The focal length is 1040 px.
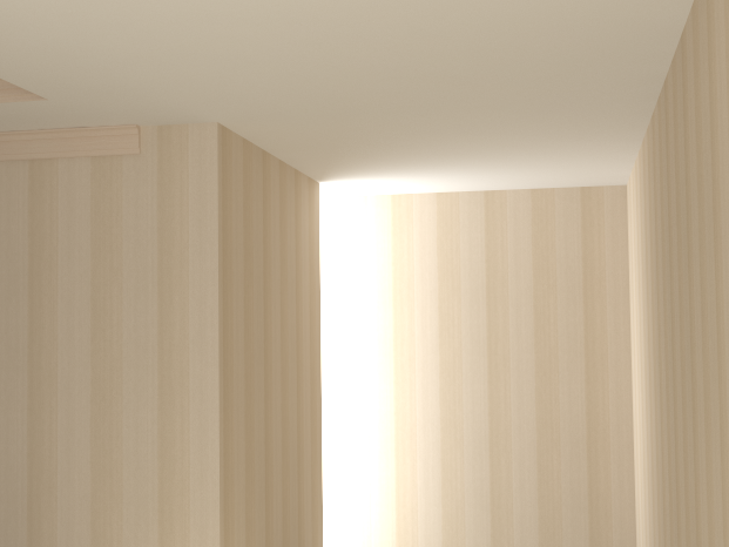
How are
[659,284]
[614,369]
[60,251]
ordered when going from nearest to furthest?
[659,284] < [60,251] < [614,369]

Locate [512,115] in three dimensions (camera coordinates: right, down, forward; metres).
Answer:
(0.65, -0.69, 4.55)

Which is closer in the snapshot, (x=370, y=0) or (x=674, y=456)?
(x=370, y=0)

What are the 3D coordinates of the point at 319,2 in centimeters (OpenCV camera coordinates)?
(-13, -78, 299)

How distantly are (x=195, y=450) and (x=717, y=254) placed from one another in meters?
2.64

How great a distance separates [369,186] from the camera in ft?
21.7

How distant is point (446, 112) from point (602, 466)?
3135mm

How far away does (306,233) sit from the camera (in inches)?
241

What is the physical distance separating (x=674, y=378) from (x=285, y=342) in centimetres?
237

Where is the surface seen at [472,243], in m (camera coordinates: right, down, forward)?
(0.72, -0.20, 6.89)

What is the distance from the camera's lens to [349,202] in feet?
23.2

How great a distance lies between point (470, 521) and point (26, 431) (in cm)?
317

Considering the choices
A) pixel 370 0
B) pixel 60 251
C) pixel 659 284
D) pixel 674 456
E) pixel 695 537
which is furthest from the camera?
pixel 60 251

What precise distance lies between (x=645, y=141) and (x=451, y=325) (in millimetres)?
2237

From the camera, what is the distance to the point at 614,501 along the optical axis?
21.7ft

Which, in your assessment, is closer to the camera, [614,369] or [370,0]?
[370,0]

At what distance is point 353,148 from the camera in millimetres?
5294

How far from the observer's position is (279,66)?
3680 mm

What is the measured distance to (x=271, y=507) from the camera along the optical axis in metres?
5.28

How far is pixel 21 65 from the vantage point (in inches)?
143

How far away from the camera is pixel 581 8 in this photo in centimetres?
307

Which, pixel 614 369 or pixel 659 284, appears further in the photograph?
pixel 614 369

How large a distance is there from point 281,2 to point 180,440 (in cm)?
225
